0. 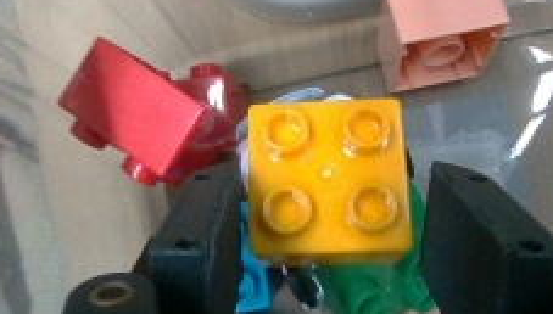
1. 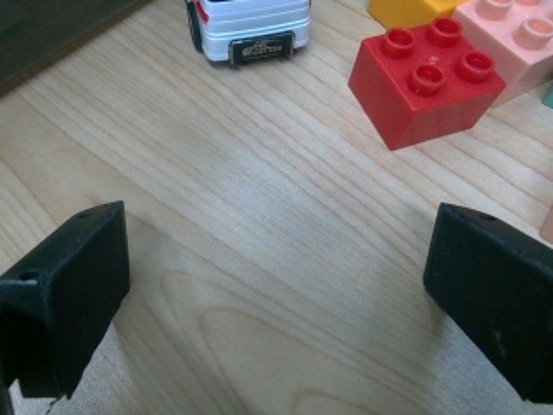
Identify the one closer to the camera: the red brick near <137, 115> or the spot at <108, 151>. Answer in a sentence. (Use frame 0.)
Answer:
Of the red brick near <137, 115> and the spot at <108, 151>, the camera is closer to the red brick near <137, 115>.
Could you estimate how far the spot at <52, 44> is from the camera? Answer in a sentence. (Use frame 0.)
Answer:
The range from the camera to the spot at <52, 44> is 19.6 cm.
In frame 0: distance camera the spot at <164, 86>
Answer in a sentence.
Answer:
The distance between the lens and the spot at <164, 86> is 12.2 cm.
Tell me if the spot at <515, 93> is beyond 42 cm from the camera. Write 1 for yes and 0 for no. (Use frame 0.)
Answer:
0
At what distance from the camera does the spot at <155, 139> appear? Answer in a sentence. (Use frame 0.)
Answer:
The z-distance from the camera to the spot at <155, 139> is 12.2 cm.
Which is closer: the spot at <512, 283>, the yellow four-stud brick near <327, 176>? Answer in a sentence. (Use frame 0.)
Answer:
Between the spot at <512, 283> and the yellow four-stud brick near <327, 176>, the one closer to the camera is the spot at <512, 283>.
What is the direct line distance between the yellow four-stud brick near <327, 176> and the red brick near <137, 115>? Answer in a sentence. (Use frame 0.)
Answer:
The Euclidean distance from the yellow four-stud brick near <327, 176> to the red brick near <137, 115> measures 4.8 cm.
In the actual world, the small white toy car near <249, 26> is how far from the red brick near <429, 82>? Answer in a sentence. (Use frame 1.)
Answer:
The small white toy car near <249, 26> and the red brick near <429, 82> are 6.0 cm apart.
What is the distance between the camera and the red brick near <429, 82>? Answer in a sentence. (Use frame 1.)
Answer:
Looking through the camera, the red brick near <429, 82> is about 11.5 cm away.
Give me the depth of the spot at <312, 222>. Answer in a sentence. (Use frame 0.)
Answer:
Looking through the camera, the spot at <312, 222> is about 10.0 cm away.
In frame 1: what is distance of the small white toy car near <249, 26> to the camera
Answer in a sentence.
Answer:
Measured from the camera, the small white toy car near <249, 26> is 12.6 cm away.
